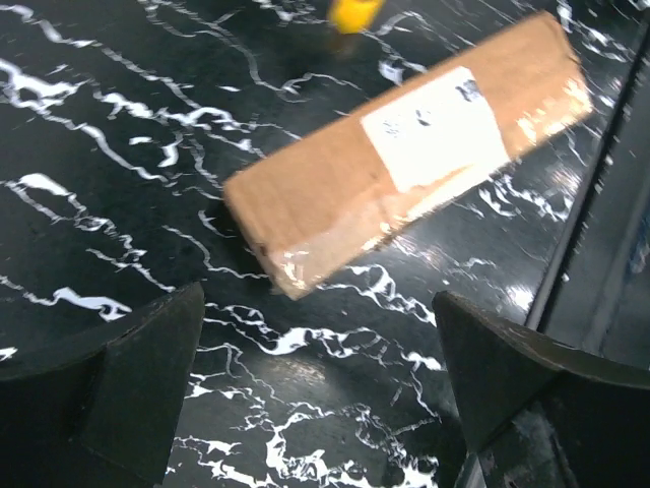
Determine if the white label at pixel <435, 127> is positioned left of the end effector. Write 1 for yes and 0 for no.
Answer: 0
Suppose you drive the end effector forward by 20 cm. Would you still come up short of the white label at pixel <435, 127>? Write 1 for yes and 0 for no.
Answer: 0
